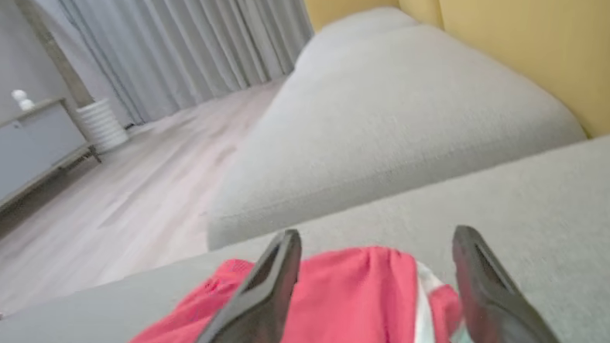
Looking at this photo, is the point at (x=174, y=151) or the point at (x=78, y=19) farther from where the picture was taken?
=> The point at (x=78, y=19).
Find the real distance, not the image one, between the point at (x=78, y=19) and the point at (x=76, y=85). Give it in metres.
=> Approx. 0.83 m.
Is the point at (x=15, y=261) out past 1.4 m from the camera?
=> Yes.
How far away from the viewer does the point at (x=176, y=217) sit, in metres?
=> Approx. 1.54 m.
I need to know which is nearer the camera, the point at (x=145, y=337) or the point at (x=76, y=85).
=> The point at (x=145, y=337).
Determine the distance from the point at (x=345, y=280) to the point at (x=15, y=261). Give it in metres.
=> Approx. 2.04 m.
